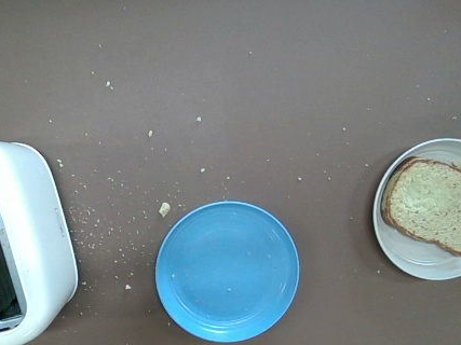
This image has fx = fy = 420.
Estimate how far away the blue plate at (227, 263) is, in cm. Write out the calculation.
True span ~ 19.7 cm
Opposite edges: (156, 271), (298, 271)
Span in pixels = 298 - 156 = 142 px
Depth = focal length * true span / span in pixels = 420 * 19.7 / 142 = 58.3 cm
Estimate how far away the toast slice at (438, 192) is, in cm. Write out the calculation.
True span ~ 10.8 cm
Opposite edges: (420, 239), (450, 165)
Span in pixels = sqrt((450 - 420)**2 + (239 - 165)**2) = 80 px
Depth = focal length * true span / span in pixels = 420 * 10.8 / 80 = 56.7 cm
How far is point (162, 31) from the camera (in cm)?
55.3
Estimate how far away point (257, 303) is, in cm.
59.3
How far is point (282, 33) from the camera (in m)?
0.560
